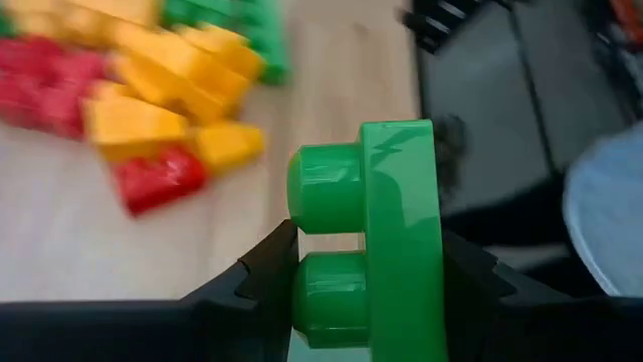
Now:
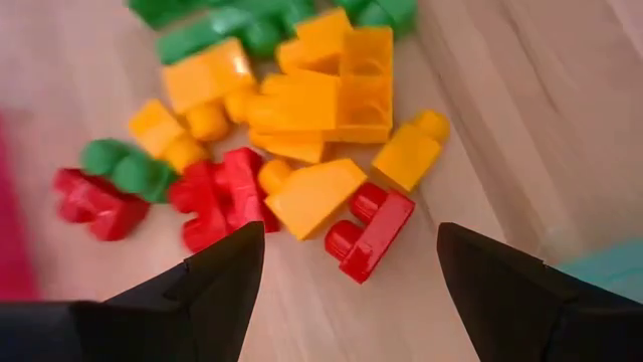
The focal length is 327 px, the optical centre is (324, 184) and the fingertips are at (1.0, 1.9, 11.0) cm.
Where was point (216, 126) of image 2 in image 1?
[91, 29]
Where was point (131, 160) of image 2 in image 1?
out of view
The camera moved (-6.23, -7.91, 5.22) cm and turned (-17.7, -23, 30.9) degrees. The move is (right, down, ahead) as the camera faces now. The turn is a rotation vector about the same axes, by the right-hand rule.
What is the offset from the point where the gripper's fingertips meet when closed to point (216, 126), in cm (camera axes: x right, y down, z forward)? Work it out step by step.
Same point in image 1: (91, 29)
Lens distortion: small
With the camera's turn undone = (91, 29) rotated by (17.7, 23, -30.9) degrees = (167, 48)
Shift in y = 48 - 126 = -78 px
Pixels from centre = 48 - 184 = -136 px
Depth = (focal length * move down - pixels from centre * move ahead) / shift = (327 * (-7.91) - (-136) * 5.22) / (-78) = (-2586.57 - (-709.92)) / (-78) = -1876.65 / (-78) = 24.1 cm
Right of the camera = (x - centre x) * depth / focal length = (216 - 324) * 24.1 / 327 = -8.0 cm
Down from the camera = (y - centre y) * depth / focal length = (126 - 184) * 24.1 / 327 = -4.3 cm
From the fingertips = (right, down, depth) - fingertips = (-8.0, -4.3, 24.1) - (1.0, 1.9, 11.0) = (-9.0, -6.2, 13.1) cm
Between the fingers? no
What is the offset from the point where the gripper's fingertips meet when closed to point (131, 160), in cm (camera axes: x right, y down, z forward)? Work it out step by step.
Same point in image 1: out of view, so can't triangulate
Depth ≈ 23.5 cm
Right of the camera = (x - centre x) * depth / focal length = (131 - 324) * 23.5 / 327 = -13.9 cm
Down from the camera = (y - centre y) * depth / focal length = (160 - 184) * 23.5 / 327 = -1.7 cm
From the fingertips = (right, down, depth) - fingertips = (-13.9, -1.7, 23.5) - (1.0, 1.9, 11.0) = (-14.9, -3.6, 12.5) cm
Between the fingers? no
